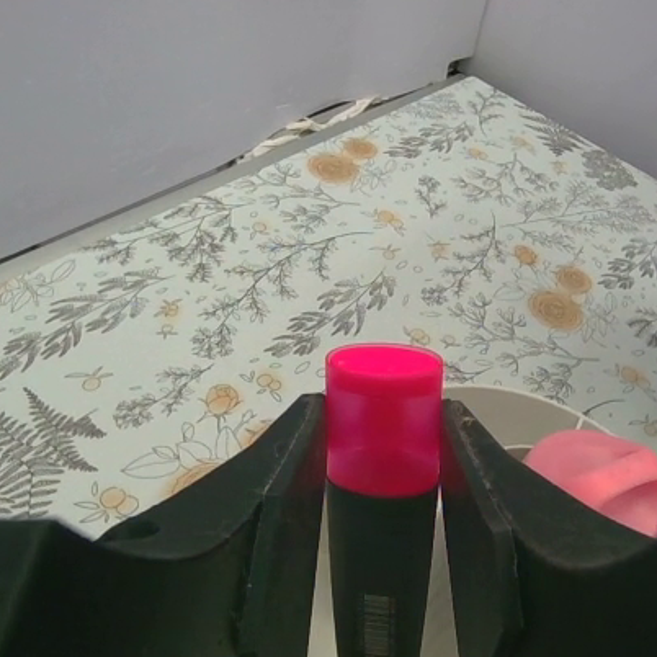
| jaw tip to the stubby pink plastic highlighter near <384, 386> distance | 2.2 centimetres. |
